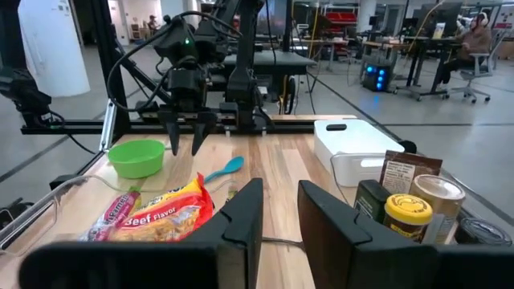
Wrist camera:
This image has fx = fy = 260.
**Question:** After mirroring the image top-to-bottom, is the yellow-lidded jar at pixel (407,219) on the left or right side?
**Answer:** right

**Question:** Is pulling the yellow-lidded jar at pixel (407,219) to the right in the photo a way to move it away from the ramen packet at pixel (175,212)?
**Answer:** yes

